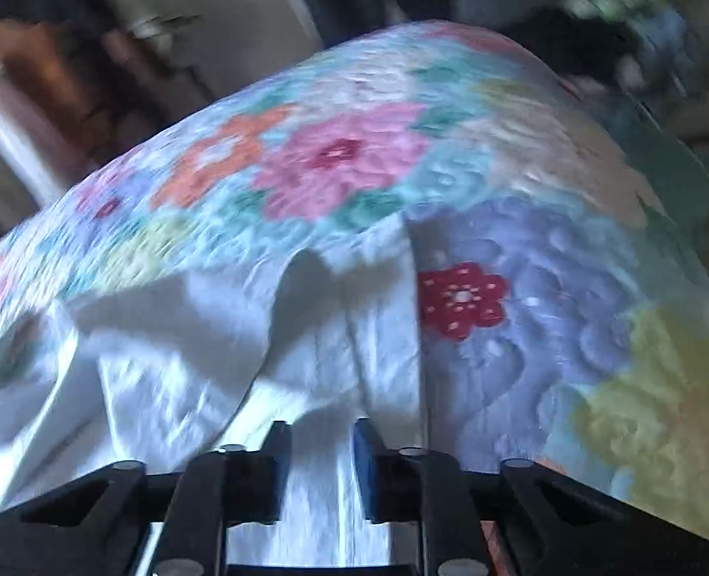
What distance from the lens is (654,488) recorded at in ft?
0.44

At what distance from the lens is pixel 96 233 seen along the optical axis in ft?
1.72

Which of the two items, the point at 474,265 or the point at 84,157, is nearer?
the point at 474,265

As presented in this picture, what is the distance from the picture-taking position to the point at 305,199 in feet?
1.13

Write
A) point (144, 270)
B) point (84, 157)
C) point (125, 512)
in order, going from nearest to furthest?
1. point (125, 512)
2. point (144, 270)
3. point (84, 157)

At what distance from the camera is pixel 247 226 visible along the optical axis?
0.35m

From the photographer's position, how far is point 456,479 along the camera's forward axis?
83 millimetres

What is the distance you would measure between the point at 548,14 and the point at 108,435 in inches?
44.71

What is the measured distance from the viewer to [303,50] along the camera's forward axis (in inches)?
43.78

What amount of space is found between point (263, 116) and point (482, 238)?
0.36m

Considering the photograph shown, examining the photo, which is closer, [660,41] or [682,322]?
[682,322]

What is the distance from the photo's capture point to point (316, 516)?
0.16 meters

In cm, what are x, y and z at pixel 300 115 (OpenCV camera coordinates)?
(-5.2, -17.6, 46.9)

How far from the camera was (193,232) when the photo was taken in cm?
39.2

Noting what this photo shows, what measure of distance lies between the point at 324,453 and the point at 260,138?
375 millimetres

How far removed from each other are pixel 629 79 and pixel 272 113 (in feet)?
2.65

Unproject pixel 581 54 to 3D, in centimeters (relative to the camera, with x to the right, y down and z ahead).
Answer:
(50.4, -51.9, 89.1)

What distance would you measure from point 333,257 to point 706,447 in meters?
0.21

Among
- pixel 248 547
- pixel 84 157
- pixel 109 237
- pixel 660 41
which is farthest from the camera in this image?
pixel 84 157

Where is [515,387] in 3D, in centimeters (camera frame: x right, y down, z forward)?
(6.4, 3.8, 18.2)

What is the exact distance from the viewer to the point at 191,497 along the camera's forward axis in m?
0.07

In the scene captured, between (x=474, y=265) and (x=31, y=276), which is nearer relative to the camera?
(x=474, y=265)

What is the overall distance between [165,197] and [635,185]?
441 millimetres
